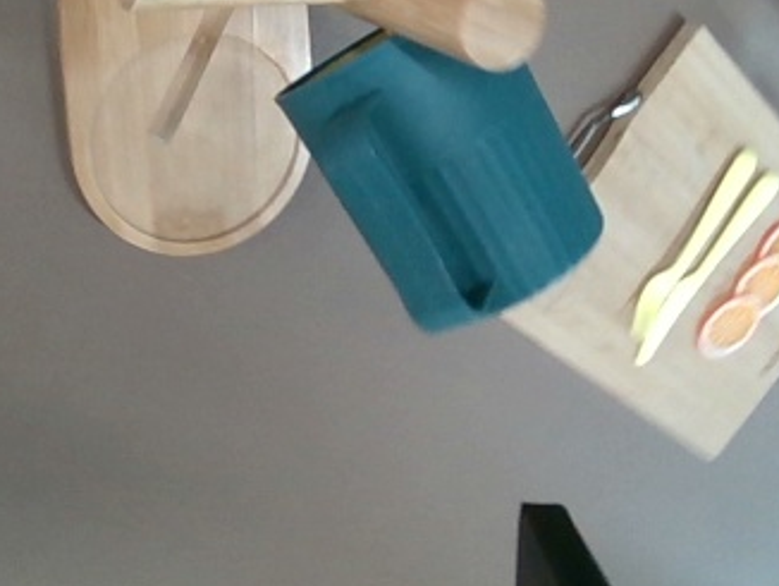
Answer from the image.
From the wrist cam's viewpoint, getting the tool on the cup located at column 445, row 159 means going up.
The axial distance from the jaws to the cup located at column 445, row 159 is 12.2 centimetres.
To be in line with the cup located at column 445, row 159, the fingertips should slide 5.3 centimetres to the right.
